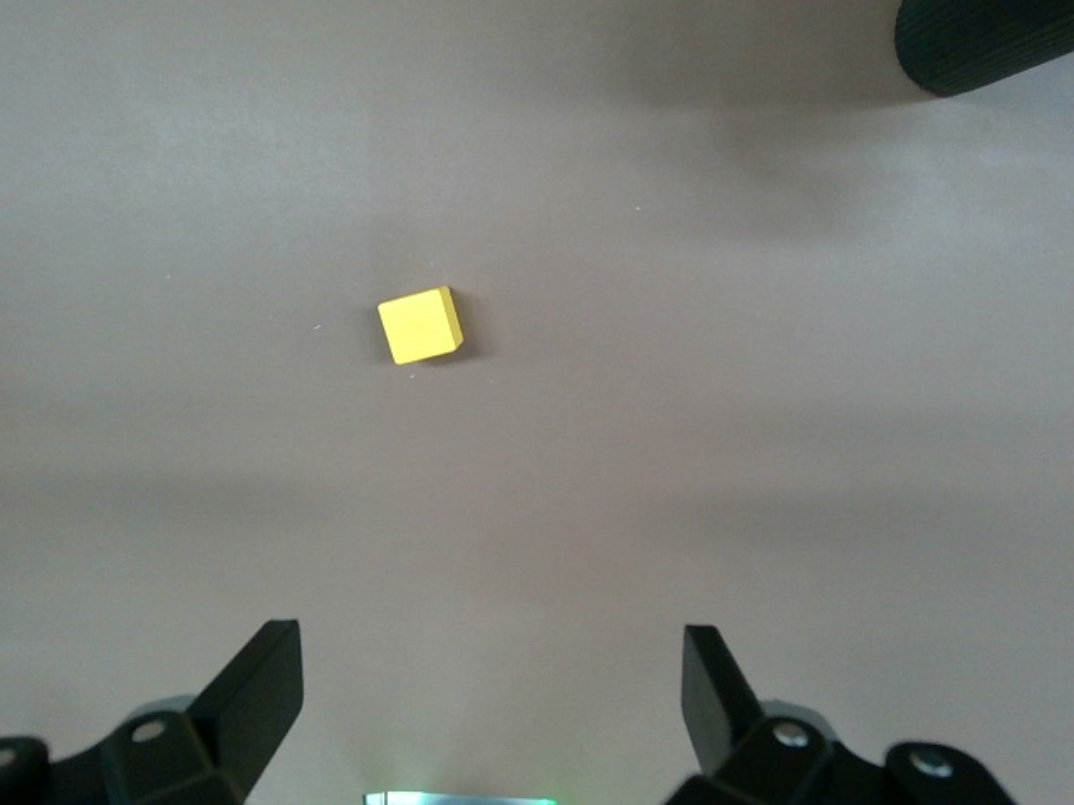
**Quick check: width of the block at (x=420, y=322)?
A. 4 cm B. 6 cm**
B

